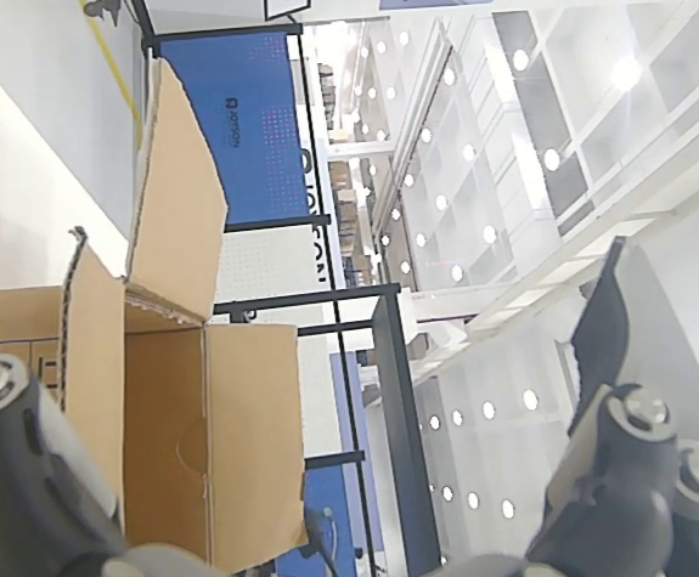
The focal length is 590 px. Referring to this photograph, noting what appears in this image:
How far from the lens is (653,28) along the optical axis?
4310 mm

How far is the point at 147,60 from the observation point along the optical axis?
143.57 inches

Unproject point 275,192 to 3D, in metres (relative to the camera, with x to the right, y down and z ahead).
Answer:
(-0.455, -0.587, 3.527)

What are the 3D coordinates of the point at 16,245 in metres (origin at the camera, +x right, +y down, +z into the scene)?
(-0.285, -0.035, 0.483)

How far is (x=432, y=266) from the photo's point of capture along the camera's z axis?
6.477 metres

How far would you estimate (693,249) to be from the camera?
5.121 meters

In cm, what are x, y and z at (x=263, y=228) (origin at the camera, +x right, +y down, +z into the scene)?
(-51.9, -35.8, 347.9)

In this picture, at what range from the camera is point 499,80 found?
5428 millimetres

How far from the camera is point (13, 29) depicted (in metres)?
1.863

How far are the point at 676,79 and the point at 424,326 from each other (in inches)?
135.70

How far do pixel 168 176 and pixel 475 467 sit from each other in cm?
678.9

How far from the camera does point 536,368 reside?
246.58 inches

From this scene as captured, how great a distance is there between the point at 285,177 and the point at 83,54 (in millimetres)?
1377

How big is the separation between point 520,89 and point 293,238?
3.226m

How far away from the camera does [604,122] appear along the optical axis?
16.395 ft

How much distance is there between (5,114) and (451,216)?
20.081 feet

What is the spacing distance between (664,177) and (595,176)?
32.08 inches

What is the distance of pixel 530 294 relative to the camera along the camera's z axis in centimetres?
605.6
